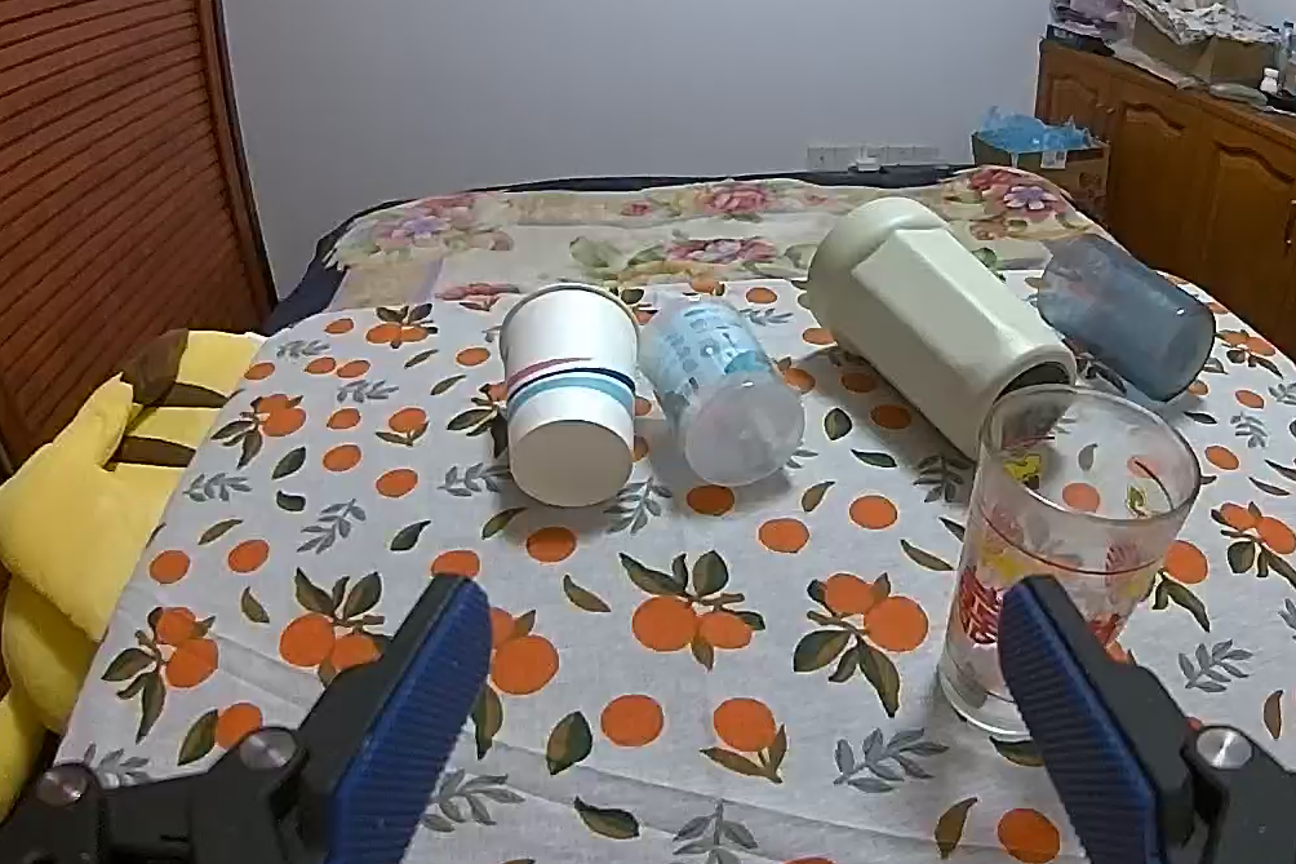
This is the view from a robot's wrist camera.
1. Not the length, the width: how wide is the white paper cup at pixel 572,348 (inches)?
approx. 2.1 inches
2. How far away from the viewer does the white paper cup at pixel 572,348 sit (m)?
approx. 0.337 metres
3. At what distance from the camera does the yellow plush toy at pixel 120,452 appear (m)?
approx. 0.485 metres
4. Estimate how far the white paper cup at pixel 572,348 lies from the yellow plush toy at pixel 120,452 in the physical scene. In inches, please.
approx. 17.9 inches
